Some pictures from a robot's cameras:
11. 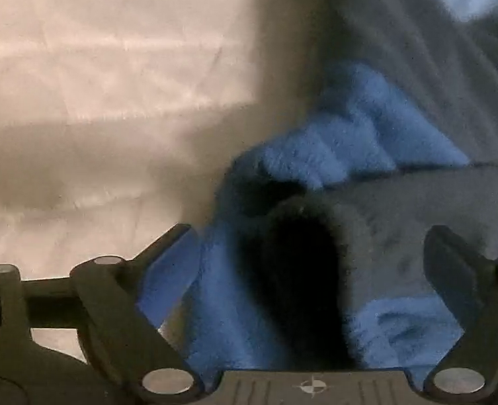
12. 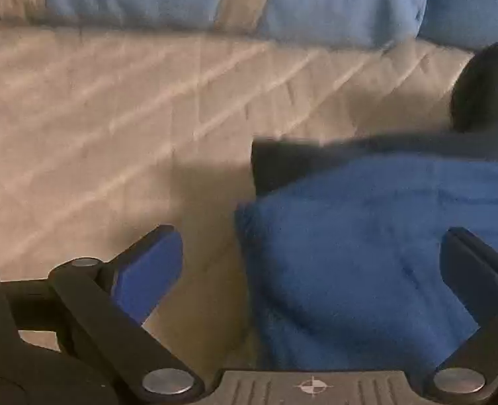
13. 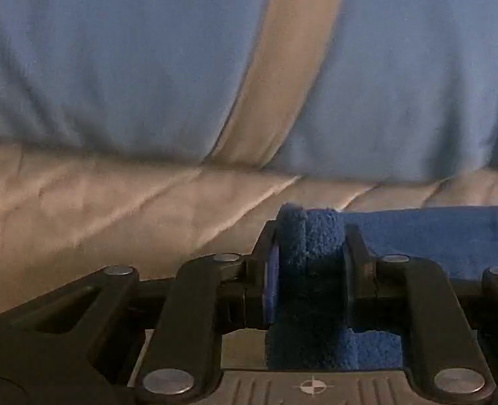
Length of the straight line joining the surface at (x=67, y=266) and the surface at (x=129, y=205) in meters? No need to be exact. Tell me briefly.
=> ~0.05m
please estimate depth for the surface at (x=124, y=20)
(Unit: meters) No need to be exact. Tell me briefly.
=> Depth: 0.22m.
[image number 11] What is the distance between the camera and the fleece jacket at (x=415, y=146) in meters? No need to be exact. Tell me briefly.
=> Estimated at 0.24m.
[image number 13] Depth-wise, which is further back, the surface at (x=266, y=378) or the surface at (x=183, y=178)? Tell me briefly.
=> The more distant is the surface at (x=183, y=178).
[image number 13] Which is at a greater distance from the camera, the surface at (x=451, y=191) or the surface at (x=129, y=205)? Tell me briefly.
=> That's the surface at (x=451, y=191).
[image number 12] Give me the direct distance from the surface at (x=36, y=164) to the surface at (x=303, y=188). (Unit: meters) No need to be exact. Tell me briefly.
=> 0.17m or so.
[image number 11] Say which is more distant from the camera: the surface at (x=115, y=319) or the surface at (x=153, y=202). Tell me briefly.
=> The surface at (x=153, y=202) sits farther back.
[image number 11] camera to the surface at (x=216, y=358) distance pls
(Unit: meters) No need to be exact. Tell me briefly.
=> The surface at (x=216, y=358) sits about 0.19m away.
